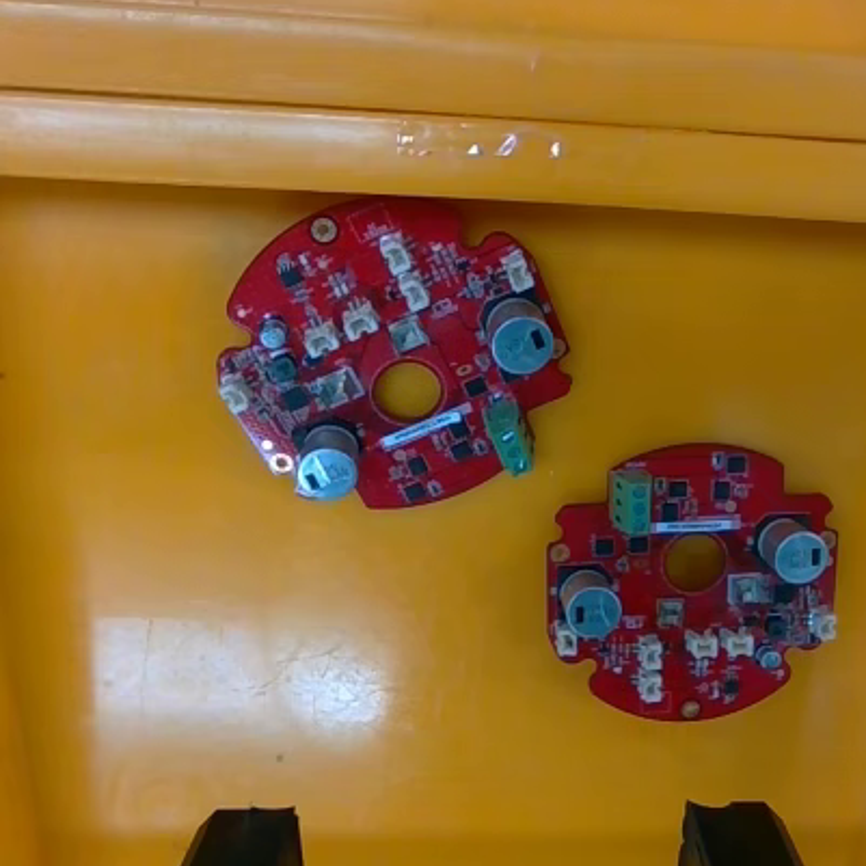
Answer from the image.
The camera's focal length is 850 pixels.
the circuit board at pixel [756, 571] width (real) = 0.089 m
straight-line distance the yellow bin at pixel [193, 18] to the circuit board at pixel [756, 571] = 0.211 m
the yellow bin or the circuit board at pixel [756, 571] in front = The yellow bin
